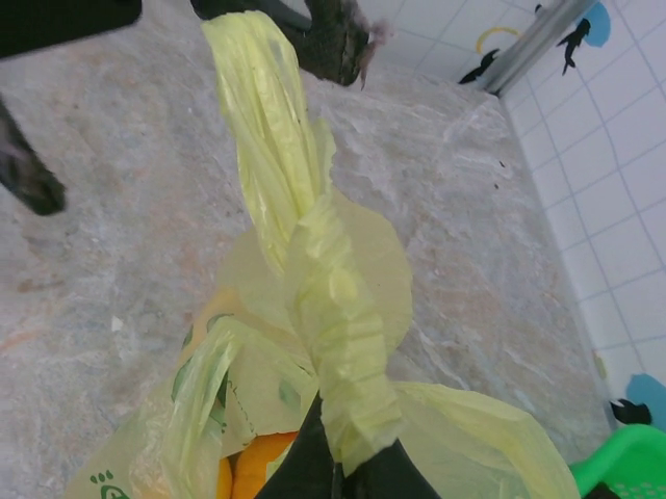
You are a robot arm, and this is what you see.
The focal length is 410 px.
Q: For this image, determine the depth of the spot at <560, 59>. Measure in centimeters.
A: ~64.5 centimeters
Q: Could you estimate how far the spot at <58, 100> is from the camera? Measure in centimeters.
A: ~39.3 centimeters
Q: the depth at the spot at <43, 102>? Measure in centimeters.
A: ~38.6 centimeters
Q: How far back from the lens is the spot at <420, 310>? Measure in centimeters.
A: ~45.0 centimeters
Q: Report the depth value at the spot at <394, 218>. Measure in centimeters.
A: ~49.4 centimeters
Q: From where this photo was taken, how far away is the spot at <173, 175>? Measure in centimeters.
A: ~40.5 centimeters
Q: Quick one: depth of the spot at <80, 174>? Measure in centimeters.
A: ~37.0 centimeters
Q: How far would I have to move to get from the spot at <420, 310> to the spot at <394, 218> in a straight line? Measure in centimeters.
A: ~11.6 centimeters
